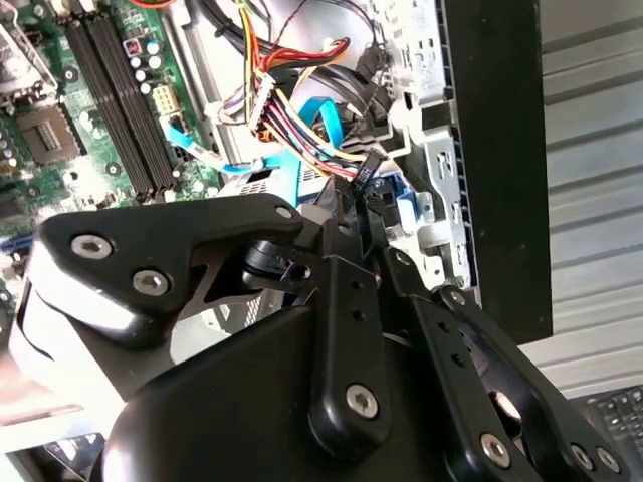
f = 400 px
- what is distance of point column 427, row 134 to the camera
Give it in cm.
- Approximately 17.0 centimeters
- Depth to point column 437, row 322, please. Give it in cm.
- Approximately 9.7 centimeters
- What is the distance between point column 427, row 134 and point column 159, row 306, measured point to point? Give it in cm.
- Approximately 13.8 centimeters
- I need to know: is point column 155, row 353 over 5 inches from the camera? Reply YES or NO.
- NO
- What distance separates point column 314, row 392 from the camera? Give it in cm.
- Approximately 6.7 centimeters
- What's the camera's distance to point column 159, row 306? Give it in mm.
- Approximately 68 millimeters
